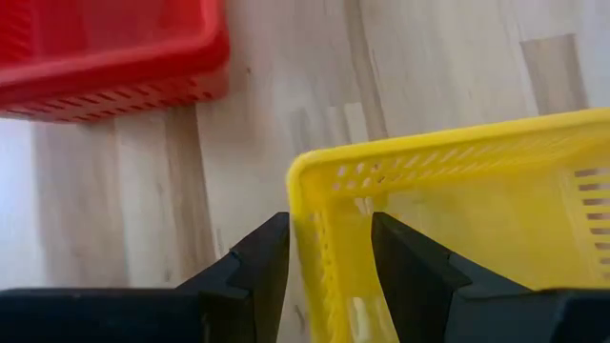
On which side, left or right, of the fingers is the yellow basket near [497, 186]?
Right

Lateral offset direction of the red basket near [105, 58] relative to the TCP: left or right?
Left

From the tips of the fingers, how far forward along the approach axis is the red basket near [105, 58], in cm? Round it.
2 cm

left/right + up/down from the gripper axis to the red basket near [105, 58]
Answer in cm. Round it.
Left: 8 cm, up: 6 cm

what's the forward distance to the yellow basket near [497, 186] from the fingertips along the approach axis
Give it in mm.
58 mm

